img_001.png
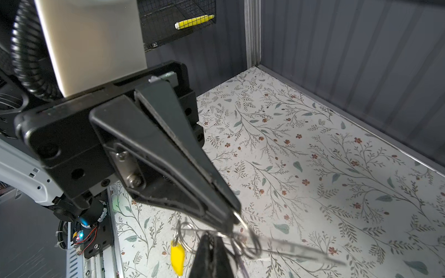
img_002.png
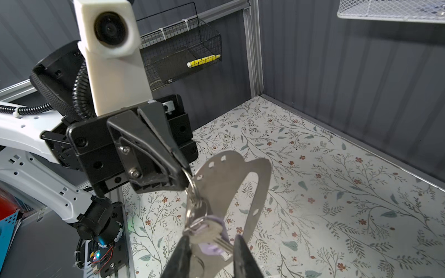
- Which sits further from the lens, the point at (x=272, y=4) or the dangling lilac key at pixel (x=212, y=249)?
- The point at (x=272, y=4)
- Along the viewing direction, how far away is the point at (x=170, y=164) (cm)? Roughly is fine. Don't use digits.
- Eleven centimetres
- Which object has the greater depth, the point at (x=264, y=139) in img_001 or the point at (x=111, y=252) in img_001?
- The point at (x=264, y=139) in img_001
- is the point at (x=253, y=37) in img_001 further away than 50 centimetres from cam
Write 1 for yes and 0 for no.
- 1
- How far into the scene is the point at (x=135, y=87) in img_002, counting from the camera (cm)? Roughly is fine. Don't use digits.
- Sixteen centimetres
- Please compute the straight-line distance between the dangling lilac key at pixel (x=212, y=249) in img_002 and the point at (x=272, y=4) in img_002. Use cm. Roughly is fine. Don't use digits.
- Seventy-eight centimetres
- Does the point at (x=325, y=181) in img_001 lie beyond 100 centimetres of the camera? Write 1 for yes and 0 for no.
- 0
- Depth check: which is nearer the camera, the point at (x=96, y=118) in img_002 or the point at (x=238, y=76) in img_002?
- The point at (x=96, y=118) in img_002
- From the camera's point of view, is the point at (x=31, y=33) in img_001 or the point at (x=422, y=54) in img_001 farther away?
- The point at (x=422, y=54) in img_001
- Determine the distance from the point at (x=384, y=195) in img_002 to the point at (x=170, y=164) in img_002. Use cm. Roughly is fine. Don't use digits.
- Fifty-seven centimetres
